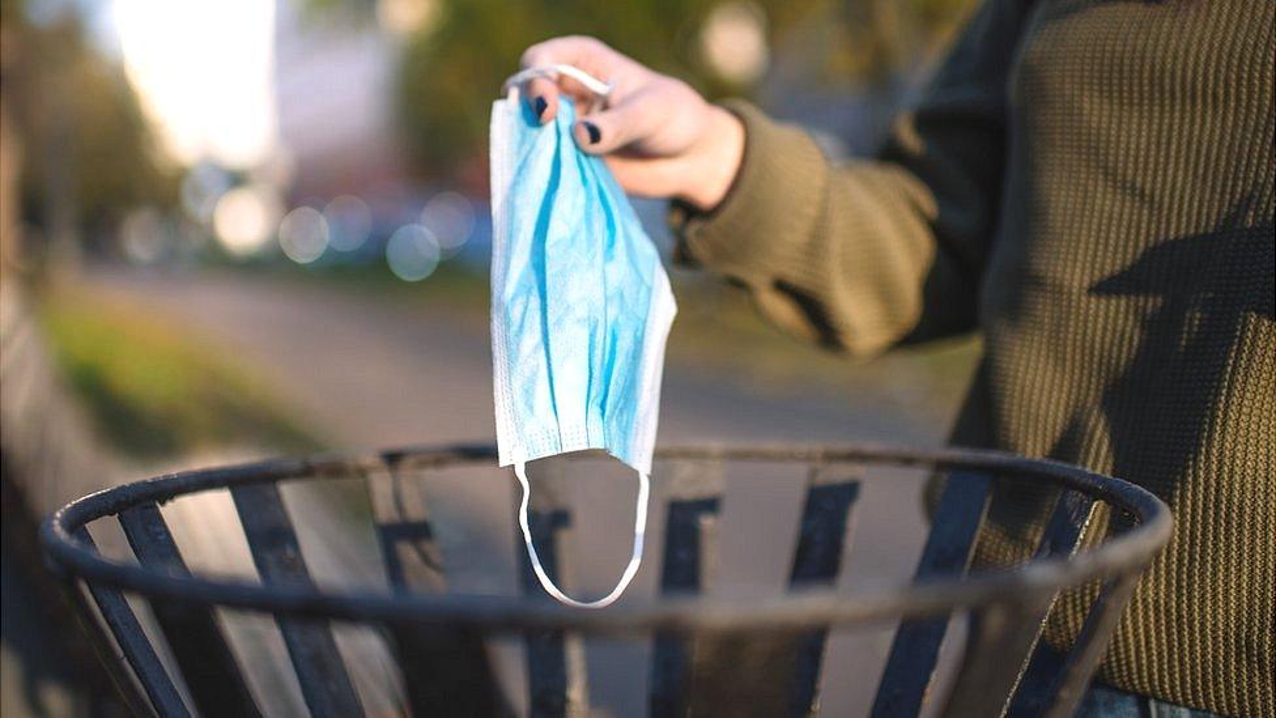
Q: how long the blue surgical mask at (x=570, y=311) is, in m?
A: 0.256
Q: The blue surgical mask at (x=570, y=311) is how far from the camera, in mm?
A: 980
